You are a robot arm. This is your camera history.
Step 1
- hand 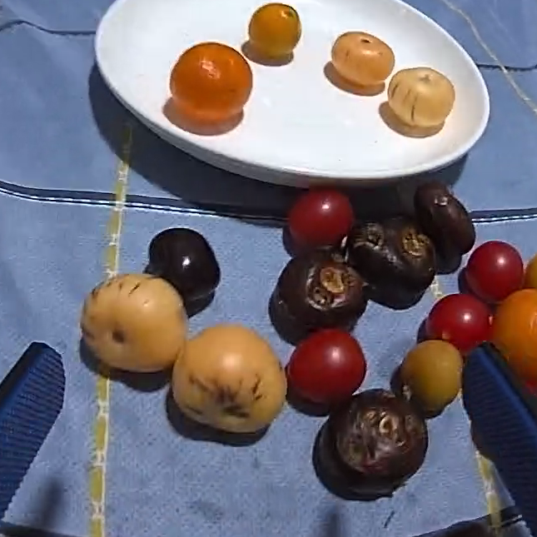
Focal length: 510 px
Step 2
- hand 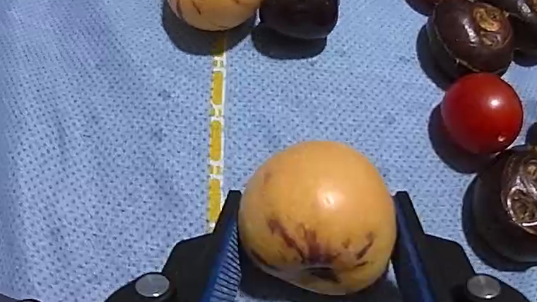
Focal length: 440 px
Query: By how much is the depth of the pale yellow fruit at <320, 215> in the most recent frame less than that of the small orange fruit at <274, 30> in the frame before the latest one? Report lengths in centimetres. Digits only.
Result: 22.9
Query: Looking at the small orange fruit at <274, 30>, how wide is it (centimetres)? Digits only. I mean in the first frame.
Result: 3.5
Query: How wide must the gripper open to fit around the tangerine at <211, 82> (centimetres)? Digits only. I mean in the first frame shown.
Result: 4.5
